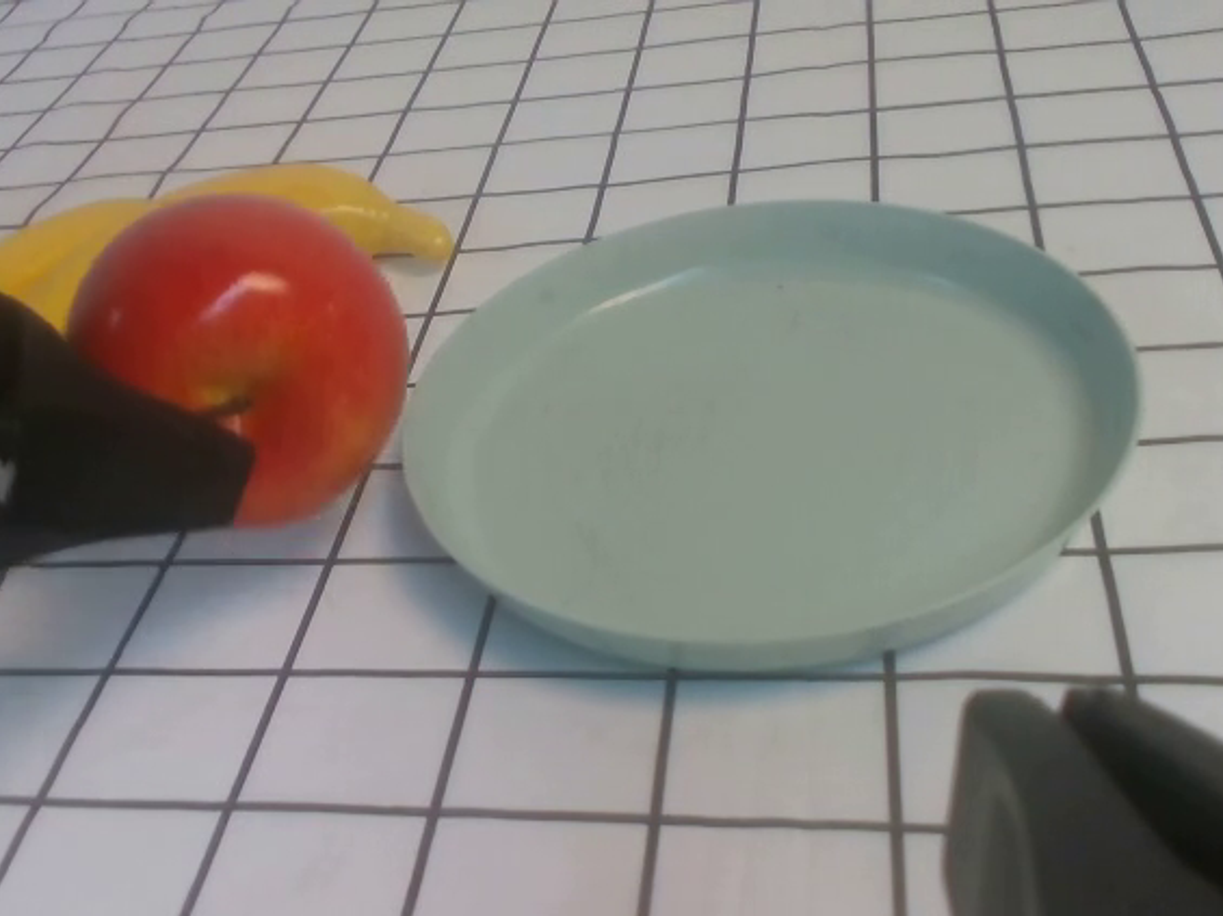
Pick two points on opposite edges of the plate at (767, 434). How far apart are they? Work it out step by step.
Physical size: about 19.0 cm
Edges: (406, 457), (1136, 416)
Apparent size = sqrt((1136 - 406)^2 + (457 - 416)^2) = 731 px
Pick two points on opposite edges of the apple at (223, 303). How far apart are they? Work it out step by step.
Physical size: about 8.1 cm
Edges: (145, 216), (369, 464)
Apparent size = sqrt((369 - 145)^2 + (464 - 216)^2) = 334 px
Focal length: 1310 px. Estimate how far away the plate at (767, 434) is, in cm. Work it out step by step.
Distance from the camera = focal length * physical size / apparent size = 1310 * 19.0 / 731 = 34.0 cm
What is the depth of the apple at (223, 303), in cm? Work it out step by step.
Distance from the camera = focal length * physical size / apparent size = 1310 * 8.1 / 334 = 31.8 cm
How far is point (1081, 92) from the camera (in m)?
0.483
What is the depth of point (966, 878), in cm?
7.0
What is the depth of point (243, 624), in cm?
34.9
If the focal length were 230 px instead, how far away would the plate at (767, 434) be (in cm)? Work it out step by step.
Distance from the camera = focal length * physical size / apparent size = 230 * 19.0 / 731 = 6.0 cm
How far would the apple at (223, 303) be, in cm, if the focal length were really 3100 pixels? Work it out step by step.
Distance from the camera = focal length * physical size / apparent size = 3100 * 8.1 / 334 = 75.2 cm
